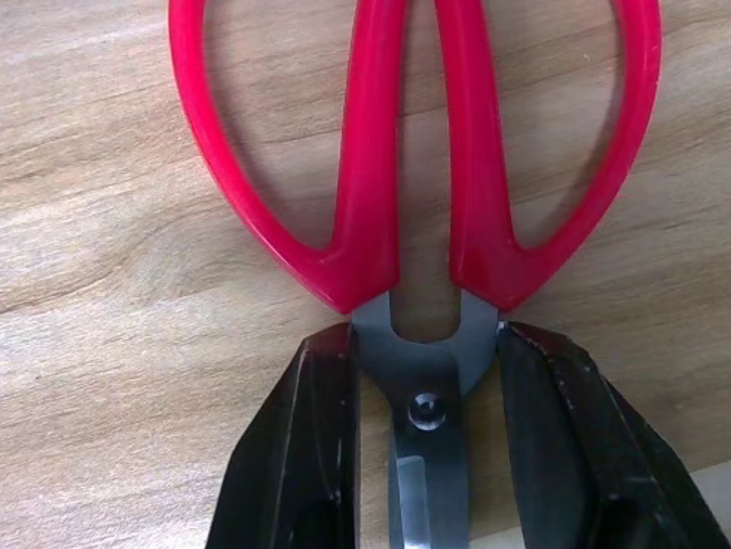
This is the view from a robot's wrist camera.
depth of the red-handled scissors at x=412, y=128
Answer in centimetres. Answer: About 10.7 centimetres from the camera.
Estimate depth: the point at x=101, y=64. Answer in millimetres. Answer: It's about 111 millimetres away.
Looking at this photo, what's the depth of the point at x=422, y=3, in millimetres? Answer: That's 108 millimetres.
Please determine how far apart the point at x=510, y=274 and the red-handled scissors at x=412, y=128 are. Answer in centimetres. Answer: Roughly 3.2 centimetres.
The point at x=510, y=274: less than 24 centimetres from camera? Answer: Yes.
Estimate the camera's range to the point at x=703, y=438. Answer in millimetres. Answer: Its depth is about 107 millimetres.
